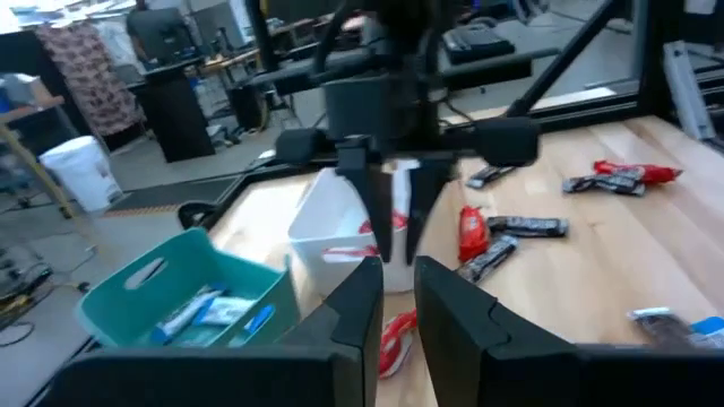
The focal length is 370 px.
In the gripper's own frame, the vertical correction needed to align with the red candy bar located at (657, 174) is 5.0cm down.
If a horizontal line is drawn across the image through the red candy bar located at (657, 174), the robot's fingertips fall below it.
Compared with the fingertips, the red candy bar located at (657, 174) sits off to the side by 31.8cm to the right.
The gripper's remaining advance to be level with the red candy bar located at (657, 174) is 30.1cm.
